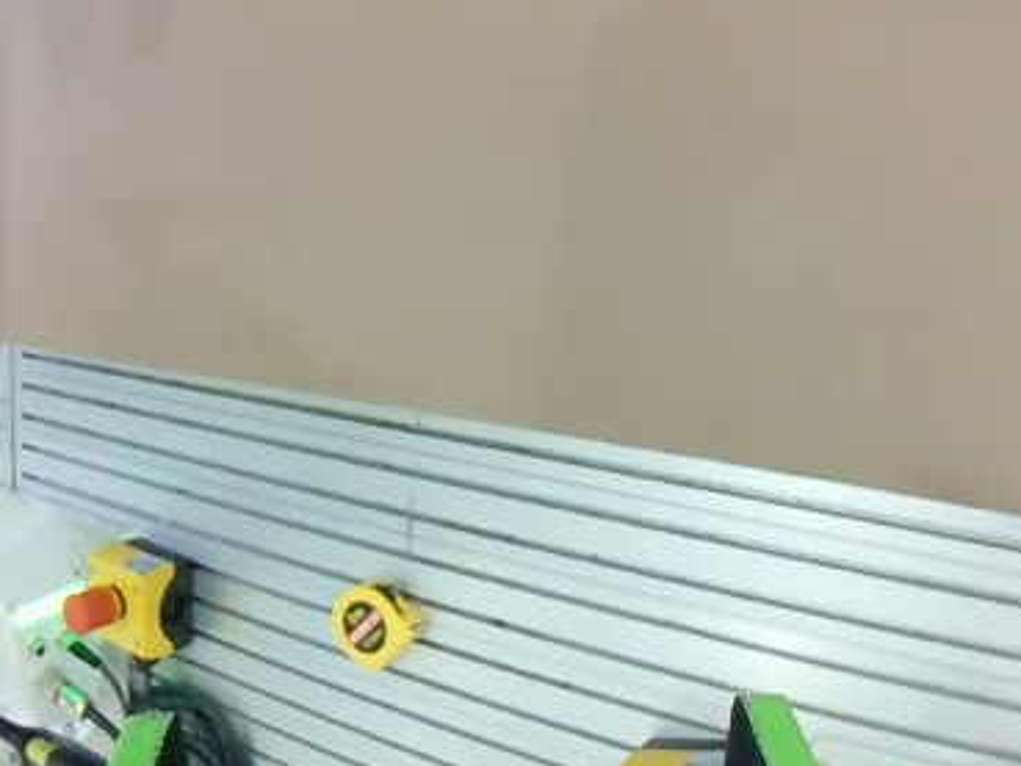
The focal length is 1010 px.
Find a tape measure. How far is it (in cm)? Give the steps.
Location: (377, 620)
Opposite edges: (343, 593), (402, 652)
Span in the image = sqrt((402 - 343)^2 + (652 - 593)^2) = 83 px
Physical span: about 5.9 cm
Distance from the camera = focal length * physical span / span in the image = 1010 * 5.9 / 83 = 71.8 cm
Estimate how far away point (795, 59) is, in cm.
38.3
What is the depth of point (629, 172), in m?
0.432
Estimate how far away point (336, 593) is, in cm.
74.4
